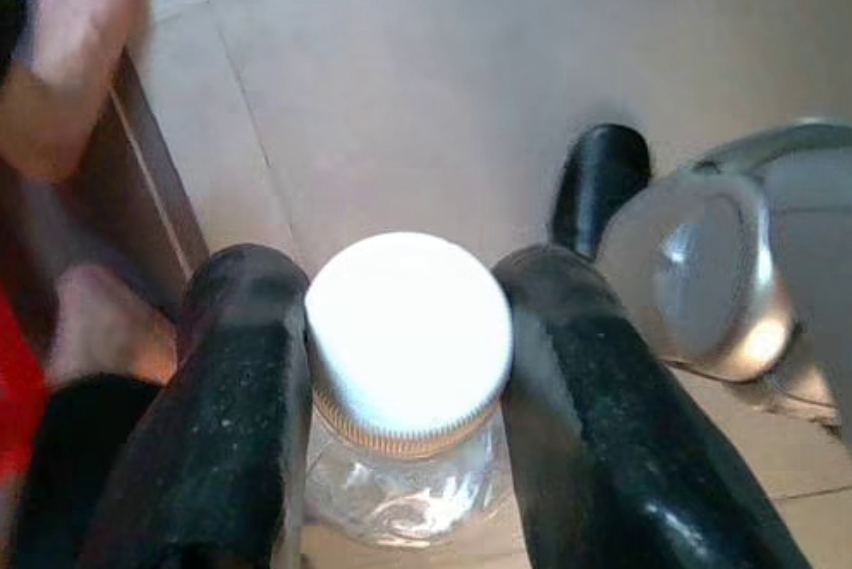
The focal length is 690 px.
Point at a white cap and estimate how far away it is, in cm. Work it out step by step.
Location: (409, 318)
Edges: (398, 232), (425, 453)
Size in pixels = sqrt((425 - 398)**2 + (453 - 232)**2) = 223 px
Physical size ~ 2.8 cm
Depth = focal length * physical size / size in pixels = 690 * 2.8 / 223 = 8.7 cm
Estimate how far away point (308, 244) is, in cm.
66.1
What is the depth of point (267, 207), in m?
0.658
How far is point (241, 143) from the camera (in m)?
0.647
